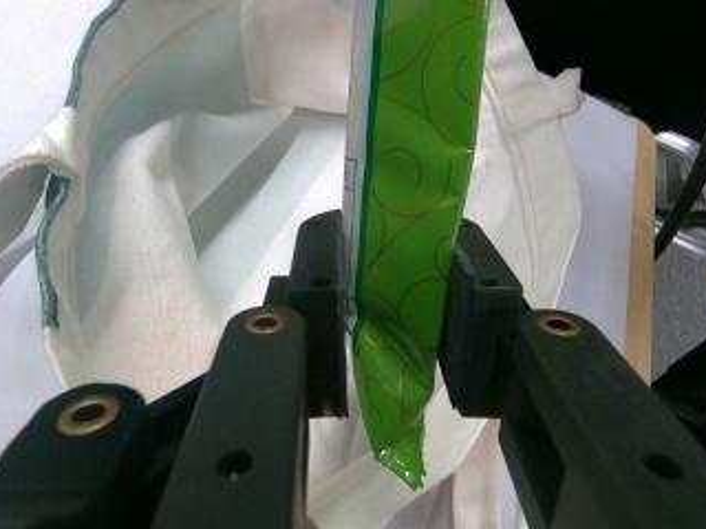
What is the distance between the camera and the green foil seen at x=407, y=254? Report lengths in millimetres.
92 mm
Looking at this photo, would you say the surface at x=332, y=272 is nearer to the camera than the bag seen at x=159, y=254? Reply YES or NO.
YES
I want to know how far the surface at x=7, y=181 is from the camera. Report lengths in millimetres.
117 mm
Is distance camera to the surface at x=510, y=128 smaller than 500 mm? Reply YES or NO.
YES
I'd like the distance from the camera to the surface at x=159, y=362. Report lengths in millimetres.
155 mm
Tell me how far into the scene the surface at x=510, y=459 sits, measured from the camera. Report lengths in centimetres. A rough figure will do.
8 cm
